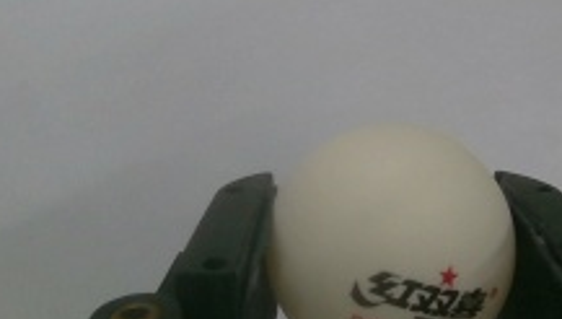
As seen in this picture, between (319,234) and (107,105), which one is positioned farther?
(107,105)

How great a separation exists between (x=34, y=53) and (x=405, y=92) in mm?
130

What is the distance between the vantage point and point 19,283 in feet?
0.521

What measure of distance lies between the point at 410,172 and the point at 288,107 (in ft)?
0.432

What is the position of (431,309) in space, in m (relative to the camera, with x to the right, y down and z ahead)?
(0.018, 0.018, 0.065)

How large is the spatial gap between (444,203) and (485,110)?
0.155 m

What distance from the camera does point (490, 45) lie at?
227mm

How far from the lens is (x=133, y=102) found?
193 mm

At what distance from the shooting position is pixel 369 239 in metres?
0.066

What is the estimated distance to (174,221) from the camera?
0.173 m

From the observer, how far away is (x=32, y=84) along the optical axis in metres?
0.192

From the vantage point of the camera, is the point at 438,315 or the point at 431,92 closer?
the point at 438,315

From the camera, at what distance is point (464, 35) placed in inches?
8.96

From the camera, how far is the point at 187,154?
18.5 cm

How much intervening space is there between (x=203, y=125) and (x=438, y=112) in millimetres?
86

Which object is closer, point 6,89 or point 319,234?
point 319,234

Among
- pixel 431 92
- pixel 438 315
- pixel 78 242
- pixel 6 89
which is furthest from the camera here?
pixel 431 92

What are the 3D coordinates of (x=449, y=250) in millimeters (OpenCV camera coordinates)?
(20, 11, 65)

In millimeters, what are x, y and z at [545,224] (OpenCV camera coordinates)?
(34, 8, 69)

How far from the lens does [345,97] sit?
0.205 metres

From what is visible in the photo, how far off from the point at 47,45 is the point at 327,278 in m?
0.166

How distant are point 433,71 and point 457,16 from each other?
34 millimetres

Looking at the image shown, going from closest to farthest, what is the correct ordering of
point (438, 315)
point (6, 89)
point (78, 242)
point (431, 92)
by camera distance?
point (438, 315)
point (78, 242)
point (6, 89)
point (431, 92)
